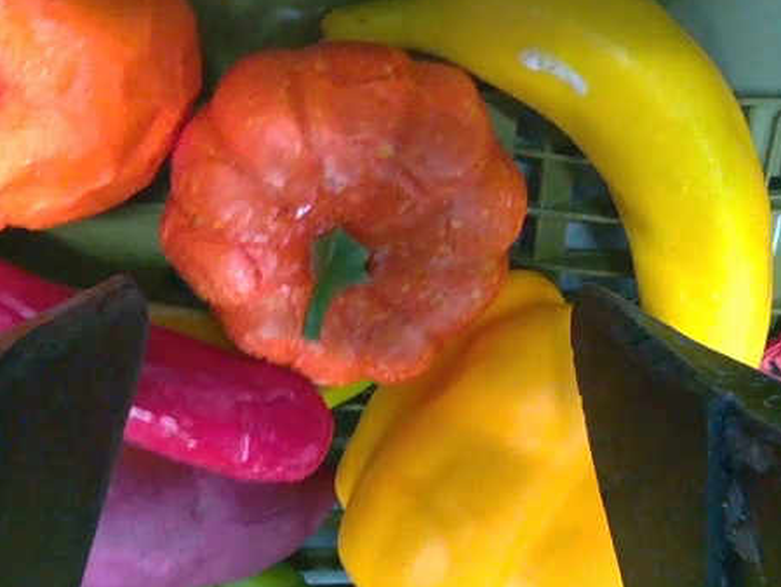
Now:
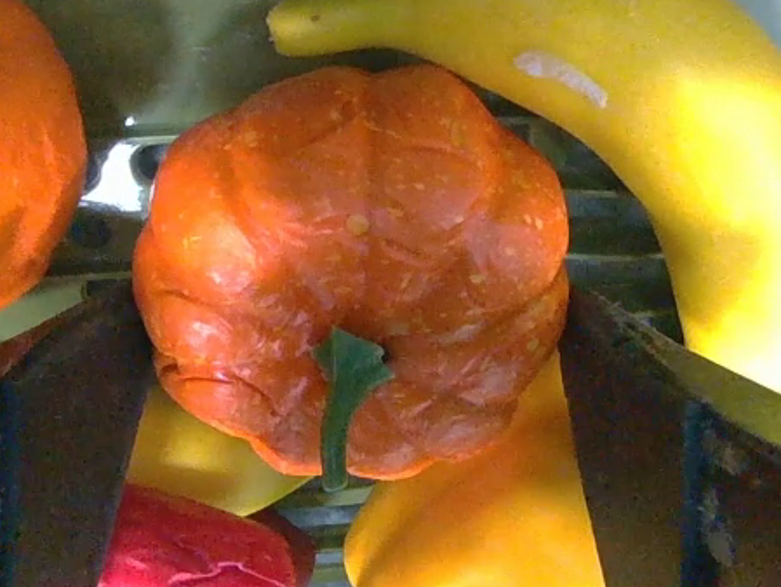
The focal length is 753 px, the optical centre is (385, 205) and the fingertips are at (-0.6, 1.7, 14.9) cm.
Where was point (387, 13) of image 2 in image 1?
[417, 20]
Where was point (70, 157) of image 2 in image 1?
[191, 81]
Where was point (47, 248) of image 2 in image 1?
[165, 151]
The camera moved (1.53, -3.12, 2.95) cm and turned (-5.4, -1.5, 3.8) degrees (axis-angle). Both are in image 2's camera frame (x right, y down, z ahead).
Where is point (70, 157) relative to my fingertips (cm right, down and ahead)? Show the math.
In image 1: (191, 81)
Lens distortion: small
Corrected for the turn = (191, 81) rotated by (5.4, 1.5, -3.8) degrees = (198, 21)
Disparity in y = 21 - 157 = -136 px
Pixels from centre = 21 - 205 = -184 px
Depth = (focal length * move down - pixels from centre * move ahead) / disparity = (753 * (-3.12) - (-184) * 2.95) / (-136) = (-2349.36 - (-542.8)) / (-136) = -1806.56 / (-136) = 13.3 cm
Right of the camera = (x - centre x) * depth / focal length = (70 - 385) * 13.3 / 753 = -5.6 cm
Down from the camera = (y - centre y) * depth / focal length = (157 - 205) * 13.3 / 753 = -0.8 cm
From the fingertips = (right, down, depth) - fingertips = (-5.6, -0.8, 13.3) - (-0.6, 1.7, 14.9) = (-5.0, -2.5, -1.6) cm
Between the fingers? no
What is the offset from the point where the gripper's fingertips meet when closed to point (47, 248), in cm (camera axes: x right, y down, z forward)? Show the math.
In image 1: (165, 151)
Lens distortion: small
Corrected for the turn = (165, 151) rotated by (5.4, 1.5, -3.8) degrees = (179, 94)
Disparity in y = 94 - 248 = -154 px
Pixels from centre = 94 - 205 = -111 px
Depth = (focal length * move down - pixels from centre * move ahead) / disparity = (753 * (-3.12) - (-111) * 2.95) / (-154) = (-2349.36 - (-327.45)) / (-154) = -2021.91 / (-154) = 13.1 cm
Right of the camera = (x - centre x) * depth / focal length = (47 - 385) * 13.1 / 753 = -5.9 cm
Down from the camera = (y - centre y) * depth / focal length = (248 - 205) * 13.1 / 753 = 0.7 cm
From the fingertips = (right, down, depth) - fingertips = (-5.9, 0.7, 13.1) - (-0.6, 1.7, 14.9) = (-5.3, -1.0, -1.8) cm
Between the fingers? no
